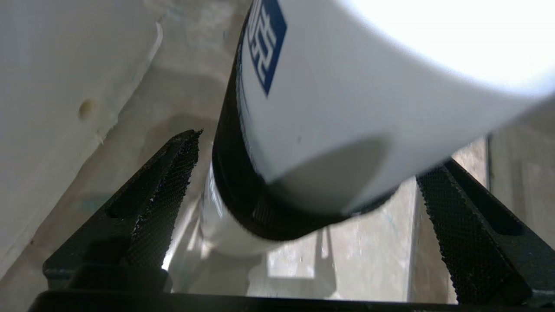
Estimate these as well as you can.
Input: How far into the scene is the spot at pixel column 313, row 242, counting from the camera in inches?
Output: 11
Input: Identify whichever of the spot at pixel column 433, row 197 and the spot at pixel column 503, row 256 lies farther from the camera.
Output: spot at pixel column 433, row 197
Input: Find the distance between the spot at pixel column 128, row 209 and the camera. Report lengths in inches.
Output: 3
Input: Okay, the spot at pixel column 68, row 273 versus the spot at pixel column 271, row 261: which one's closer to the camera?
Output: spot at pixel column 68, row 273
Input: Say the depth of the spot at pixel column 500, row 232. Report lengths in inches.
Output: 3
